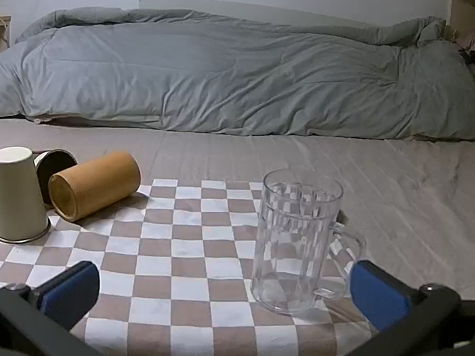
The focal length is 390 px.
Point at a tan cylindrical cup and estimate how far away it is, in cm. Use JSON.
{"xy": [86, 187], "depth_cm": 47.6}
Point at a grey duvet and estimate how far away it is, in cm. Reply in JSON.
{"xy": [186, 71], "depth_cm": 117.6}
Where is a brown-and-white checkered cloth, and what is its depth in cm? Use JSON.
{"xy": [171, 251], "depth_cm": 44.9}
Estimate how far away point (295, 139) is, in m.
1.168
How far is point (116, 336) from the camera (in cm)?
31.7
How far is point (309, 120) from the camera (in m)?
1.204
